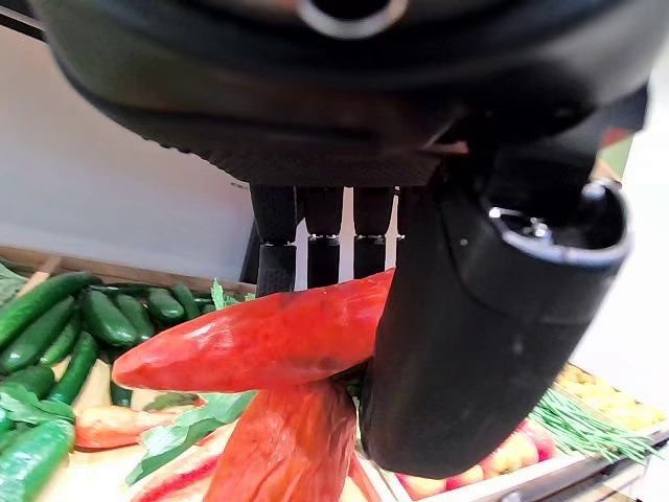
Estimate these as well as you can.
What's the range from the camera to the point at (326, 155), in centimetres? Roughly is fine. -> about 6 cm
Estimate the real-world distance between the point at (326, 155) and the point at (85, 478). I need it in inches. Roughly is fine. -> about 14 in
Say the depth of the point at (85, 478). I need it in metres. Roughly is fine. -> about 0.26 m
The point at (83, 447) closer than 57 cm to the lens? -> yes
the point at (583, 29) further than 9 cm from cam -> no
